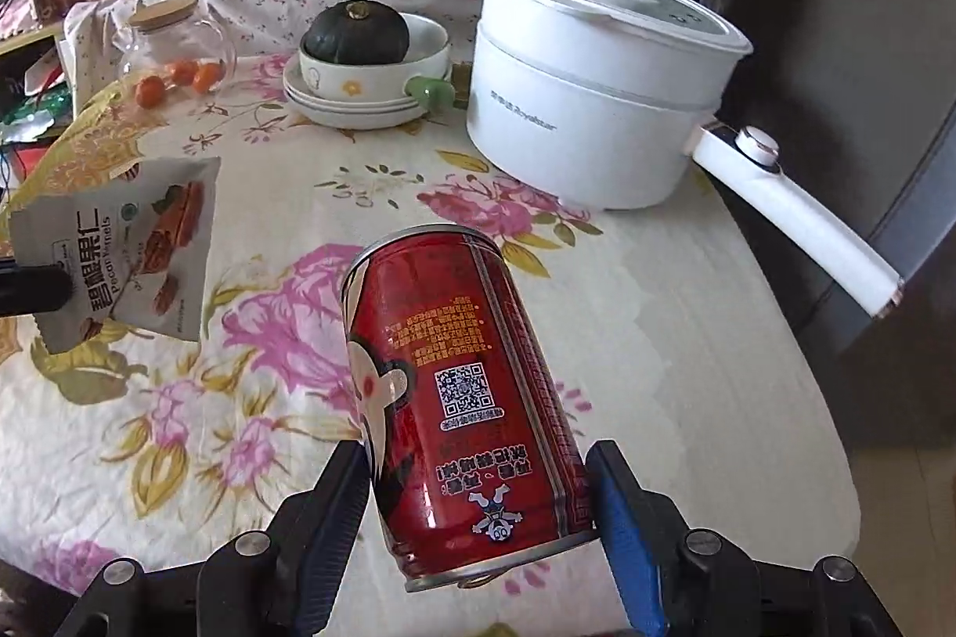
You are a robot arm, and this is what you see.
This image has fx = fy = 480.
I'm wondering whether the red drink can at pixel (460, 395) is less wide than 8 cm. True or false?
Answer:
true
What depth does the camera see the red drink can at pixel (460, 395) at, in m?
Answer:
From where the picture was taken, the red drink can at pixel (460, 395) is about 0.099 m away.
